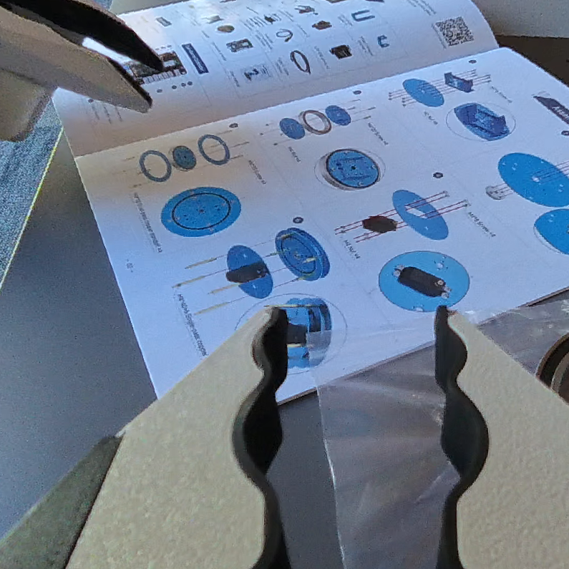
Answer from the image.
- Depth check: is the spot at (250, 365) in front of the spot at (329, 182) from the camera's point of view? Answer yes or no.
= yes
- Could you check if the spot at (421, 331) is closer to the camera than 4.2 inches? Answer yes or no.
= no
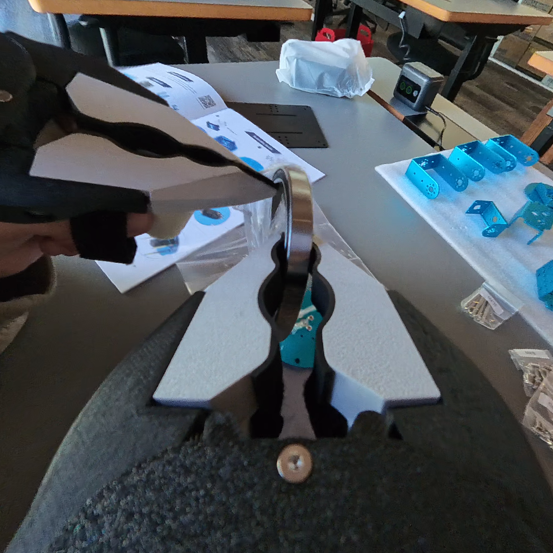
- Depth check: is the spot at (164, 27) in front of the spot at (459, 254) from the camera's point of view? Answer yes or no.
= no
- Could you check if the spot at (543, 286) is closer to the camera than 7 inches? Answer yes or no.
= no
